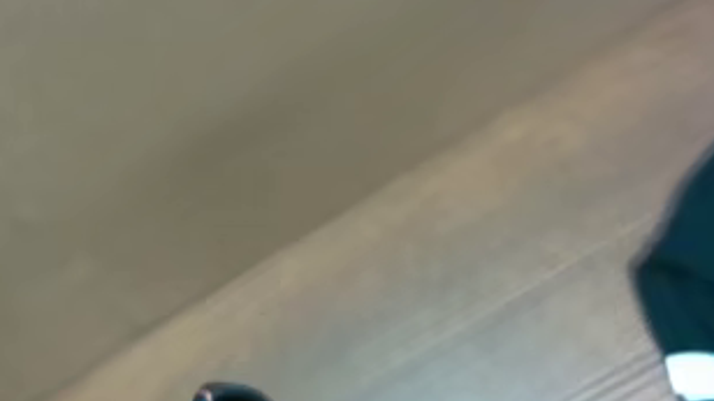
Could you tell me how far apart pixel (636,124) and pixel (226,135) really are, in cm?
Around 35.3 cm.
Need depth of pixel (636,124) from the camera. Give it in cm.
Around 70.2 cm.
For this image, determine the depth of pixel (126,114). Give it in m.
Around 0.529 m.
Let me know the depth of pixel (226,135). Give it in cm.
Around 59.2 cm.
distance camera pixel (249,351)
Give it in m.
Around 0.675 m.
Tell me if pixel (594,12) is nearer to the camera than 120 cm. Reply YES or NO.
YES.
